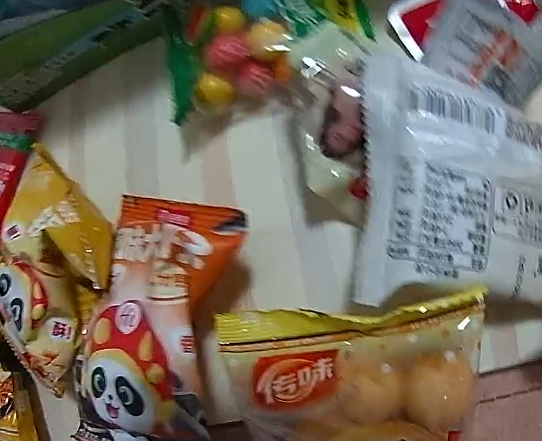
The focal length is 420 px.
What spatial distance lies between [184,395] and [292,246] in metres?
0.091

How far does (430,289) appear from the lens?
15.0 centimetres

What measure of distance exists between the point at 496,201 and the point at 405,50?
11.2cm

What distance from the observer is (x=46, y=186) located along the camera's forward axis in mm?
224

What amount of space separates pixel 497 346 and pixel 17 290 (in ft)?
0.847

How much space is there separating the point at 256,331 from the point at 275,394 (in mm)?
28

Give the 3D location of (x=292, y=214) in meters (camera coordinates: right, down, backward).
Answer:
(0.011, -0.003, -0.219)

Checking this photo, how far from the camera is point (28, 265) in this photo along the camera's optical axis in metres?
0.207

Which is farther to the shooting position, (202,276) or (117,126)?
(117,126)

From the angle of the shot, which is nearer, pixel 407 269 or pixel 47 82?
pixel 407 269

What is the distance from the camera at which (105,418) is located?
0.615 ft

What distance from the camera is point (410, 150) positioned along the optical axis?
0.157 m

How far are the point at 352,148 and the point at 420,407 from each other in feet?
0.373

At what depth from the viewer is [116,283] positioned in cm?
20.8

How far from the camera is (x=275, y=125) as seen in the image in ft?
0.761

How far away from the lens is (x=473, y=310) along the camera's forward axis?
0.492 feet

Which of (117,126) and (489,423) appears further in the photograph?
(117,126)

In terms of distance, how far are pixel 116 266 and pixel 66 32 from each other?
0.155 meters

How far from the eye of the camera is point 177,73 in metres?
0.228

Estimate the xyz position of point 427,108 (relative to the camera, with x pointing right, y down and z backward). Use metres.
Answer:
(0.060, -0.048, -0.160)

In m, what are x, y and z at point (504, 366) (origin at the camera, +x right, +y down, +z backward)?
(0.114, 0.069, -0.176)
